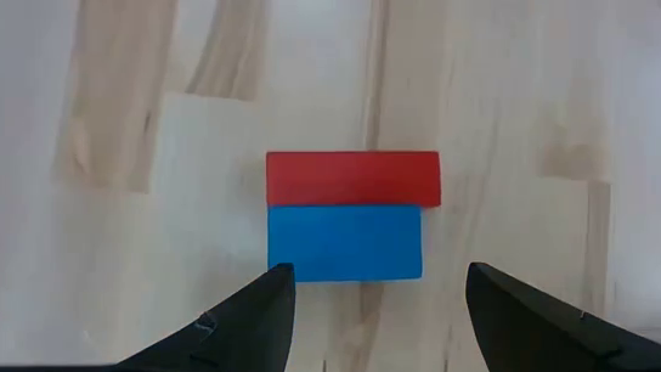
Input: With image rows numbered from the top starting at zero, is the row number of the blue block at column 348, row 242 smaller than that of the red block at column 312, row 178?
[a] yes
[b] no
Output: b
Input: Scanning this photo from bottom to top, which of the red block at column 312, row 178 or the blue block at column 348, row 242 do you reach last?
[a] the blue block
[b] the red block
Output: b
